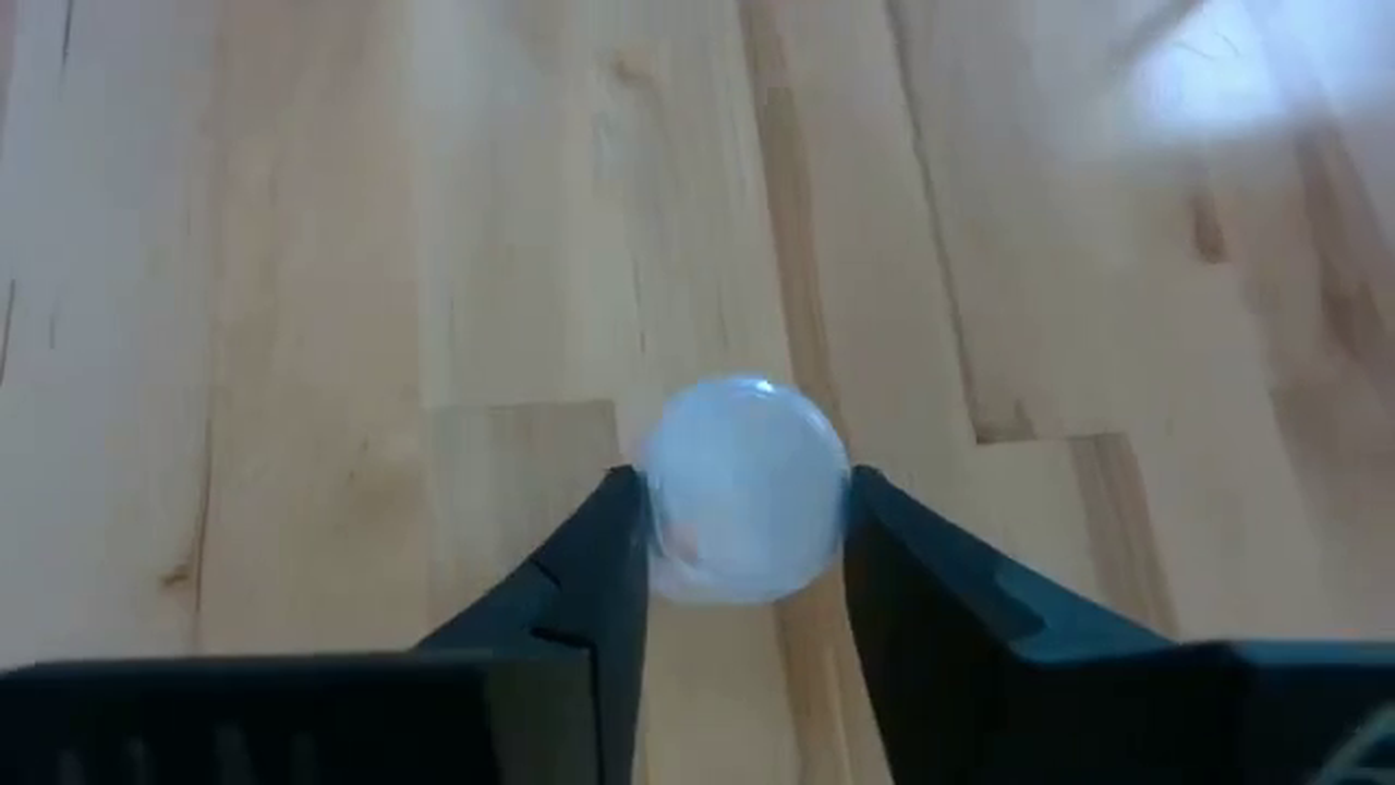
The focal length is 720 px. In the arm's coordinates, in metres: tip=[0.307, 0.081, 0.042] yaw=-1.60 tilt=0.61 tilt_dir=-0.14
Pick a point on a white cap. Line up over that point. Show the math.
White cap: pixel (744, 465)
Going straight down, the gripper lands at: (765, 515)
Gap right in the picture ≈ -0.004 m
Gap up in the picture ≈ 0.007 m
Picture right, in the arm's axes = (cos(yaw), sin(yaw)) = (cos(-1.60), sin(-1.60)) = (-0.029, -1.000)
Picture up, in the arm's axes = (-sin(yaw), cos(yaw)) = (1.000, -0.029)
Move = gap right × picture right + gap up × picture up = -0.004 × (-0.029, -1.000) + 0.007 × (1.000, -0.029) = (0.007, 0.004) m
New position = tip + move = (0.307, 0.081) + (0.007, 0.004) = (0.314, 0.085) m
Distance to move = √(0.007² + 0.004²) = 0.008 m
Already lined up (within 0.02 m)? 0.008 < 0.02, so yes
